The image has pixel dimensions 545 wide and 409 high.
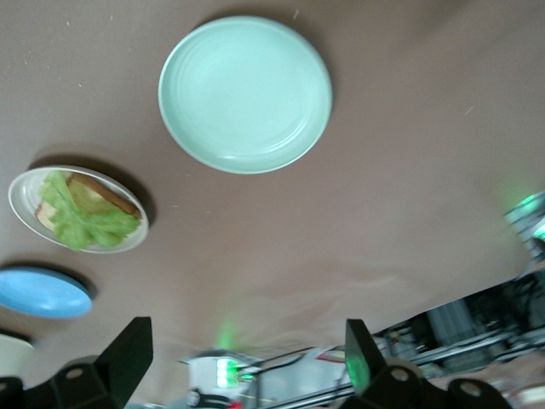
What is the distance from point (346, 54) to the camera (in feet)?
1.21

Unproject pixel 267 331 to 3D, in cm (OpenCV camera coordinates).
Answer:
(-1.9, 35.3, 92.4)

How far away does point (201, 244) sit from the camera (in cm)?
62.3

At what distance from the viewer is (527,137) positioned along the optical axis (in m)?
0.46

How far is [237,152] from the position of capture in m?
0.45

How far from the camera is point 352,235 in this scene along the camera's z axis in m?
0.61

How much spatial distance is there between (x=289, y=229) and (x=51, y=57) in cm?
41.5

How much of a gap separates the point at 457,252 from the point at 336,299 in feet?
0.94

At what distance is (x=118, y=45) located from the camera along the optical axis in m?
0.36

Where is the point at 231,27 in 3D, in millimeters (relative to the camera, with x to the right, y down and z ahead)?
(-44, -180, 331)

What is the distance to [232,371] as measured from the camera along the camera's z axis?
3.335 feet

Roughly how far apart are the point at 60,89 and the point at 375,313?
2.666 feet

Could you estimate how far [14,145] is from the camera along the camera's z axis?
1.476 ft

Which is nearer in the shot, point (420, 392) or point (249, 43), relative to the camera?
point (420, 392)

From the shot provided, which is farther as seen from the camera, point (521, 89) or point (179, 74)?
point (521, 89)

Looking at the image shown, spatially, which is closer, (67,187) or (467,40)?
(467,40)

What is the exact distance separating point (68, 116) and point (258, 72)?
0.830 ft

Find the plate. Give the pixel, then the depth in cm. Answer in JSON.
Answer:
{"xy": [21, 201], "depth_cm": 50.3}
